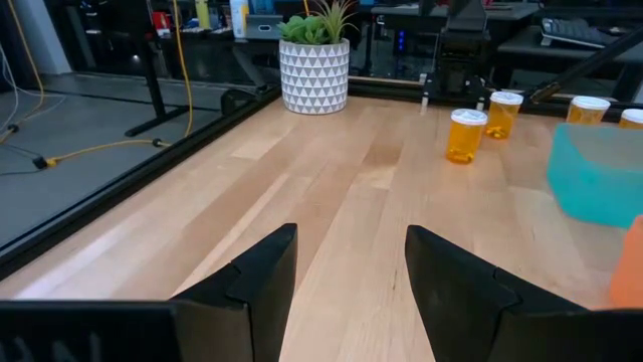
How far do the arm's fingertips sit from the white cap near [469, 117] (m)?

0.392

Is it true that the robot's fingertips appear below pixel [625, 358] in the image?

no

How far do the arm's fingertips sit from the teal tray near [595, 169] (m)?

0.329

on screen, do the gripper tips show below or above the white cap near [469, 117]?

below

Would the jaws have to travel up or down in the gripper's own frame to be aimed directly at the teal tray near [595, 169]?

down

